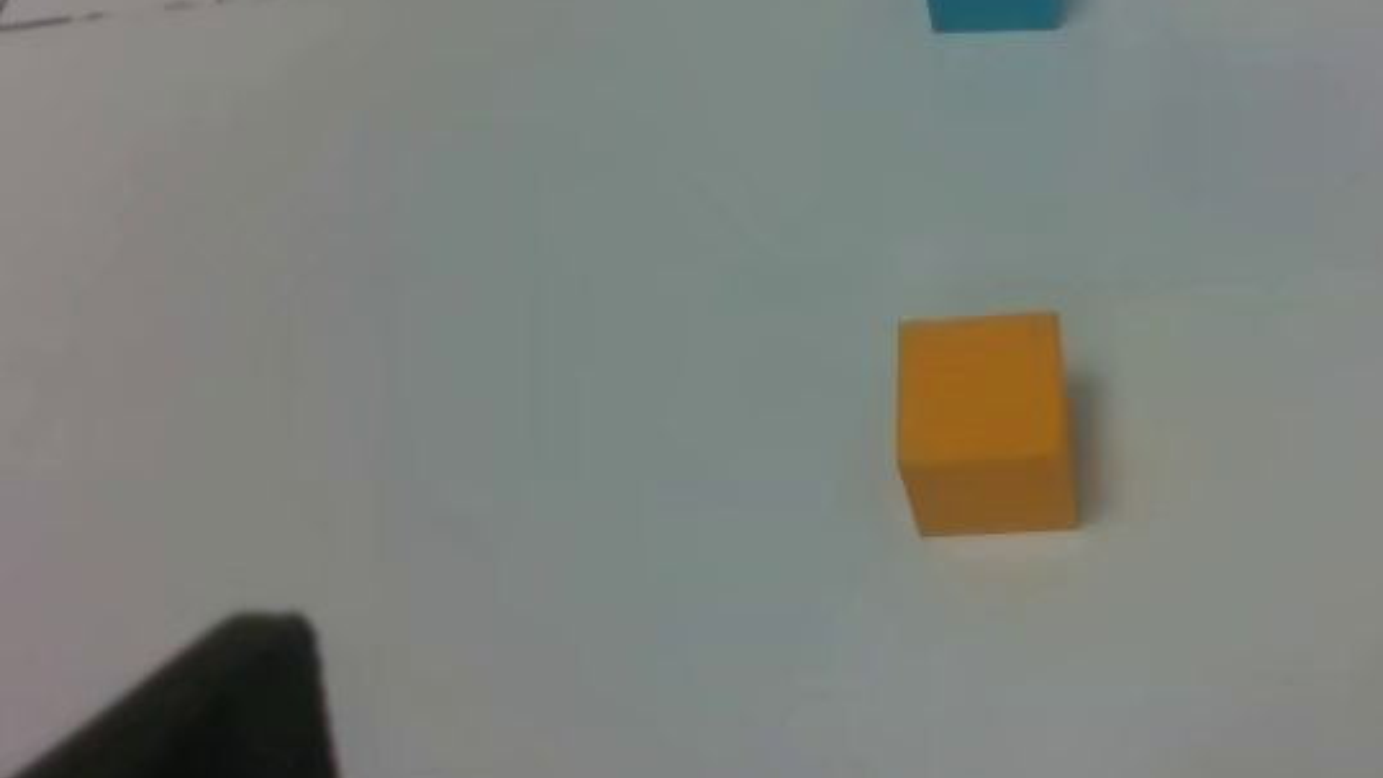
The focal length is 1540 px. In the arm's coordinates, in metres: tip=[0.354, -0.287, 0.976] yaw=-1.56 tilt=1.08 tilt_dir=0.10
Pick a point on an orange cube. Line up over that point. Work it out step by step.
Orange cube: pixel (984, 419)
Where the gripper would land: below the image
Gap right in the image ~ 0.005 m
Gap up in the image ~ 0.151 m
Image right, in the arm's axes = (cos(yaw), sin(yaw)) = (cos(-1.56), sin(-1.56)) = (0.011, -1.000)
Image up, in the arm's axes = (-sin(yaw), cos(yaw)) = (1.000, 0.011)
Move = gap right * image right + gap up * image up = 0.005 * (0.011, -1.000) + 0.151 * (1.000, 0.011) = (0.151, -0.003) m
New position = tip + move = (0.354, -0.287) + (0.151, -0.003) = (0.505, -0.290) m
Length of the move = sqrt(0.151**2 + (-0.003)**2) = 0.151 m
Lined up to begin with (within 0.02 m)? 0.151 >= 0.02, so no
